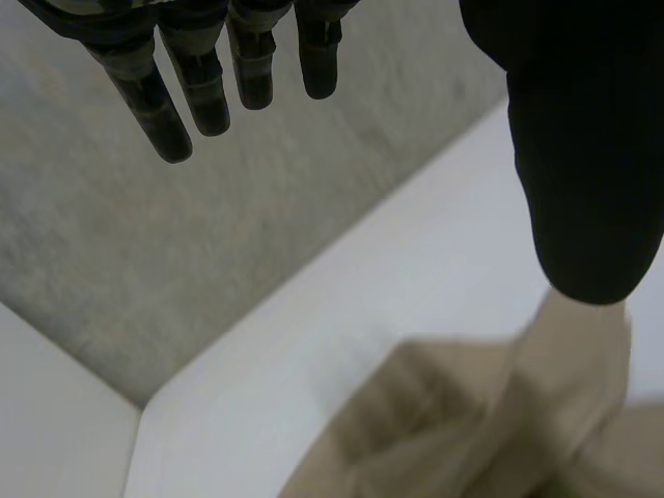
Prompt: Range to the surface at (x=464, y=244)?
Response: about 46.0 centimetres

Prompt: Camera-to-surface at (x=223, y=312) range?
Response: about 69.6 centimetres

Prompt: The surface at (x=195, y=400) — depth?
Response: about 57.3 centimetres

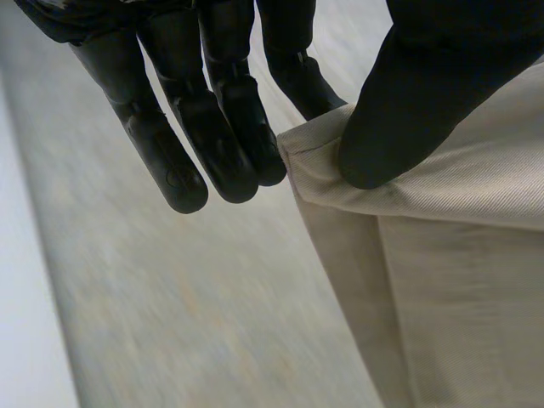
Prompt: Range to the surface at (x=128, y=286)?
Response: about 59.6 centimetres

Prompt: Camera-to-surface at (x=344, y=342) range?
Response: about 55.3 centimetres

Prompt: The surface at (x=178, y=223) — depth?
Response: about 63.2 centimetres

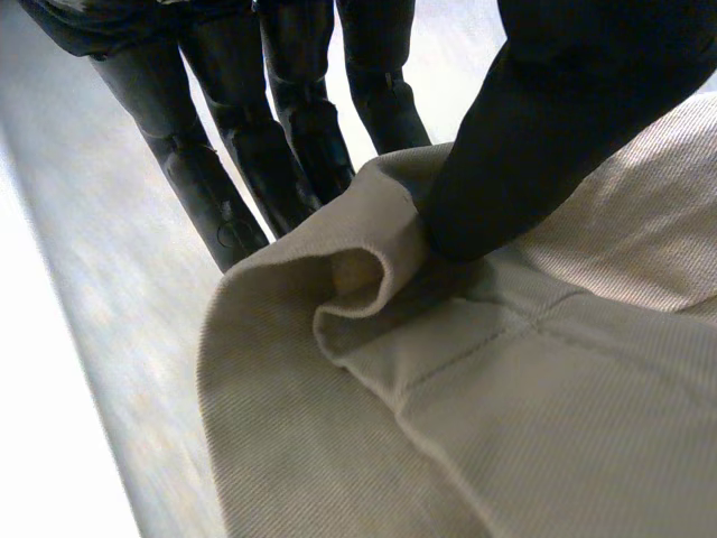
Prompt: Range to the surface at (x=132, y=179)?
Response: about 97.3 centimetres

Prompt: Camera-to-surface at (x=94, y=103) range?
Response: about 107.7 centimetres

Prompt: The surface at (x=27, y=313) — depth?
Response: about 84.6 centimetres

